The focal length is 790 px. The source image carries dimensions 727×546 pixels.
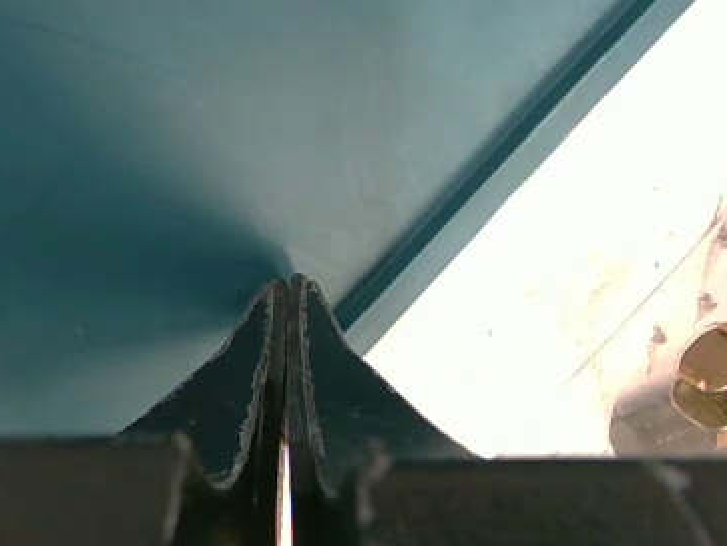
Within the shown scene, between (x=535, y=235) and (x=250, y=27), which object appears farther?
(x=535, y=235)

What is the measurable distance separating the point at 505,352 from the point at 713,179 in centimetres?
13.9

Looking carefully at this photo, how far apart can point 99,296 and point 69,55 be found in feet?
0.14

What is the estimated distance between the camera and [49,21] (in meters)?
0.11

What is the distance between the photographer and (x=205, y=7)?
0.12 m

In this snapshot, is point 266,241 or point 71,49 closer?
point 71,49

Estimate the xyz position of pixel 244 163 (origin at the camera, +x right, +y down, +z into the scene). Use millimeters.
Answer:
(-21, -20, 139)

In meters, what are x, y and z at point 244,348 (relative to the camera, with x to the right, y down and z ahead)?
(-0.017, 0.010, 0.109)

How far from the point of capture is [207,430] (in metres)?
0.08

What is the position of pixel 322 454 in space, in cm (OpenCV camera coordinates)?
(-0.4, 1.7, 7.6)

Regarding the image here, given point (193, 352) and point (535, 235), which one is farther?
point (535, 235)

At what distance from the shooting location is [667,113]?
38.3 cm

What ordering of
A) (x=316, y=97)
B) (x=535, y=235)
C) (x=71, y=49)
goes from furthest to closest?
(x=535, y=235) > (x=316, y=97) > (x=71, y=49)

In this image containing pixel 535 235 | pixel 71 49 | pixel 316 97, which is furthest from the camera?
pixel 535 235

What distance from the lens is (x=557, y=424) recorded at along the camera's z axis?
1.416 feet

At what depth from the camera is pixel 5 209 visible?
123 millimetres

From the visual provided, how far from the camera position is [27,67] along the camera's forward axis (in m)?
0.12

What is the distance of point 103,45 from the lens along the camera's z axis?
11.9cm

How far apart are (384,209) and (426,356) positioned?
0.749ft

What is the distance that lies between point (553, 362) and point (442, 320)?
0.07 m

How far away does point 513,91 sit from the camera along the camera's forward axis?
15.9 centimetres

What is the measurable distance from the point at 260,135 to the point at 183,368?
0.05 meters
